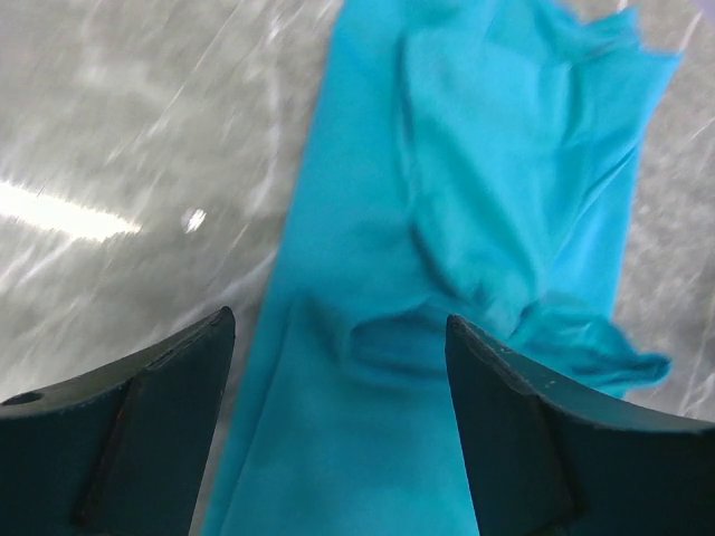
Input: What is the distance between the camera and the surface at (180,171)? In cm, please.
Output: About 16.8 cm.
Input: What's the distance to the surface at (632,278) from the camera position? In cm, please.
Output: Depth: 30.0 cm.
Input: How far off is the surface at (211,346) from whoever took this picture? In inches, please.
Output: About 5.0 in.
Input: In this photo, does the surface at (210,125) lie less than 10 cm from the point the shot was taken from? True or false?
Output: false
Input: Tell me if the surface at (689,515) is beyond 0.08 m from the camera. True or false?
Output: false
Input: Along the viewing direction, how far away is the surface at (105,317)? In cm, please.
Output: Looks like 15.7 cm.
